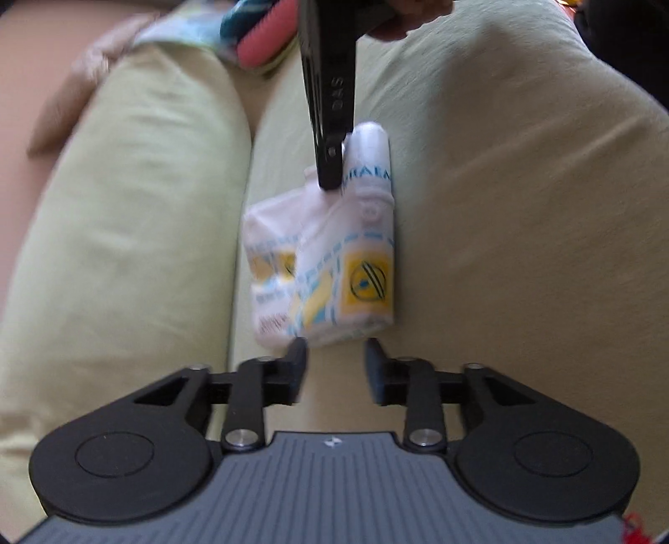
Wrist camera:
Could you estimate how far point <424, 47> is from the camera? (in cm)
20.5cm.
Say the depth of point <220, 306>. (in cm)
About 52.0cm.
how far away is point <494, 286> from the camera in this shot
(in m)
Point <494, 286> sits about 0.135m away.
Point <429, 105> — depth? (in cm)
Around 19.3cm.
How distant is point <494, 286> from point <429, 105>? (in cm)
I get 14.0cm.
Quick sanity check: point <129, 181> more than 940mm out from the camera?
no
